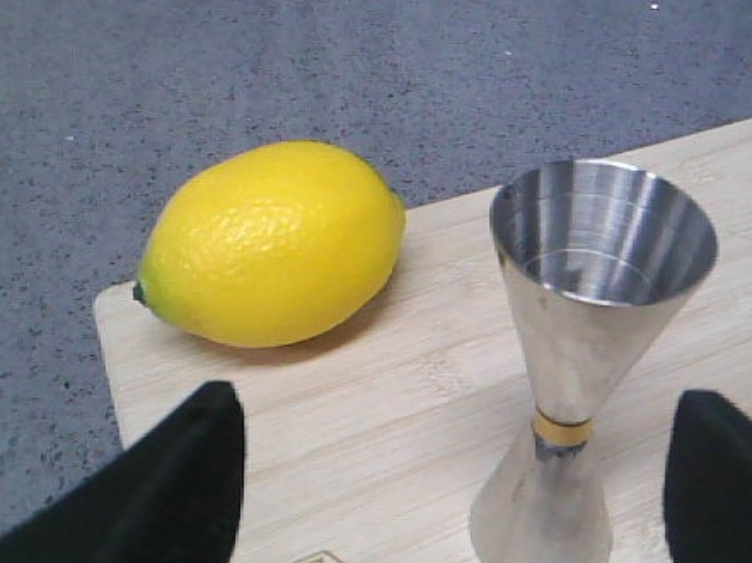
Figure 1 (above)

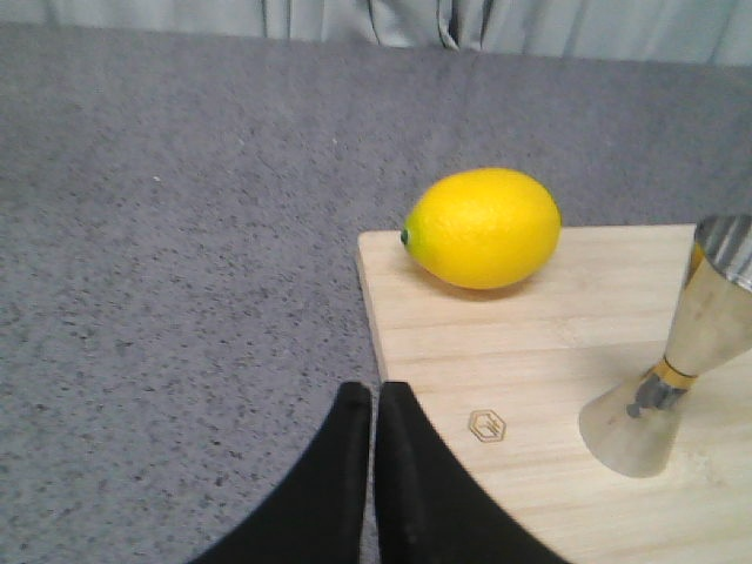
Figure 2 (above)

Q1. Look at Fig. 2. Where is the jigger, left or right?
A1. right

